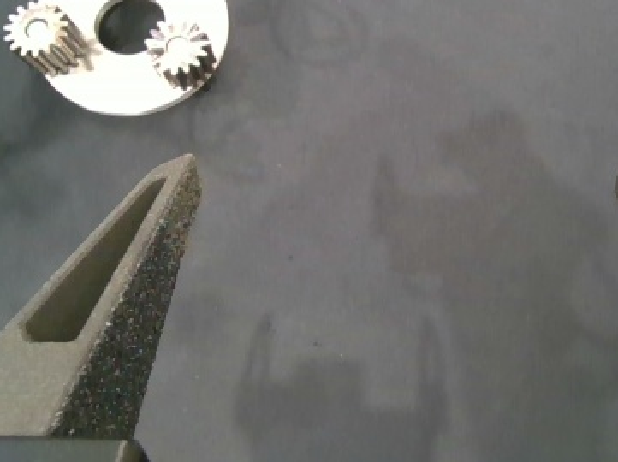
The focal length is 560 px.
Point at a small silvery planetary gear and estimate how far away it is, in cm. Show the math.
Location: (47, 41)
Opposite edges: (24, 59), (66, 17)
Span in the image = √((66 − 24)² + (59 − 17)²) = 59 px
Physical span ≈ 3.9 cm
Depth = focal length × physical span / span in the image = 560 × 3.9 / 59 = 37.0 cm
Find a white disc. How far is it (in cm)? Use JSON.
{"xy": [115, 86], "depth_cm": 38.4}
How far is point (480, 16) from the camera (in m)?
0.419
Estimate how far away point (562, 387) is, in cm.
35.7
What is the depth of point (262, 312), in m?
0.361
